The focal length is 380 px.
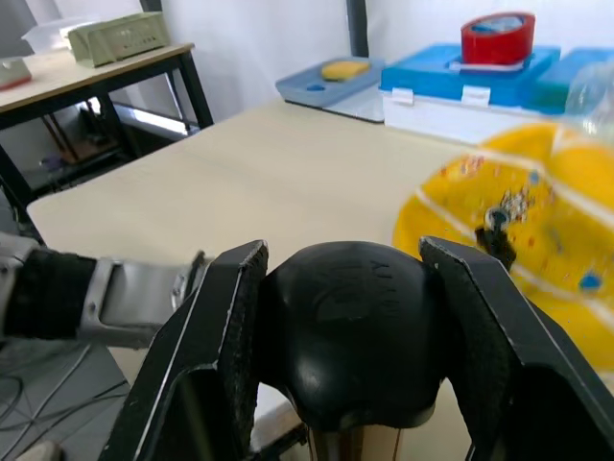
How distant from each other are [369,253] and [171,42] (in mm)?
1582

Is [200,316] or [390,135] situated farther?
[390,135]

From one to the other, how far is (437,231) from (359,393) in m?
0.237

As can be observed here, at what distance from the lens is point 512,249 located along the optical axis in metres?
0.250

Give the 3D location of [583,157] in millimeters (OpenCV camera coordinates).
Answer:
(160, -41, 216)

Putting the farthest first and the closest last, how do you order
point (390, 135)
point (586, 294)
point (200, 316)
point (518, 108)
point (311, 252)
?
point (390, 135)
point (518, 108)
point (586, 294)
point (311, 252)
point (200, 316)

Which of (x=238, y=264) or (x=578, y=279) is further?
(x=578, y=279)

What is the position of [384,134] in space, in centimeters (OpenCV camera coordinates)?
(12.8, -15.4, 62.5)

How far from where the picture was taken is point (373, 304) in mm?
73

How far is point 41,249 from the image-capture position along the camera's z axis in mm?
251

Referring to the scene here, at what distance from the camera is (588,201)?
0.676 ft

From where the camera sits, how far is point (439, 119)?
1.840 feet

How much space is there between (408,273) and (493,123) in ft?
1.656

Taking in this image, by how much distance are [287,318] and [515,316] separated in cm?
4.1

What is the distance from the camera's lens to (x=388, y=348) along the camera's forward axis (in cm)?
6.8

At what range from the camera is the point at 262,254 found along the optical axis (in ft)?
0.307

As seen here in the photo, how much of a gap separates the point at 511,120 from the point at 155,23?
1.326 meters

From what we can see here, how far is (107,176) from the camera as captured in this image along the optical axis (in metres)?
0.696

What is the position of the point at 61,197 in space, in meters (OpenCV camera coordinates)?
(-0.432, -0.055, 0.661)

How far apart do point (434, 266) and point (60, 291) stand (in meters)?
0.245

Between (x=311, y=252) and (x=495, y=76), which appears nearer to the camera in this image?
(x=311, y=252)

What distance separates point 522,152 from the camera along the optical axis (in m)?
0.250

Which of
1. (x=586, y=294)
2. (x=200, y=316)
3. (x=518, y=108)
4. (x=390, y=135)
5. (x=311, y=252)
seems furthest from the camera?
(x=390, y=135)
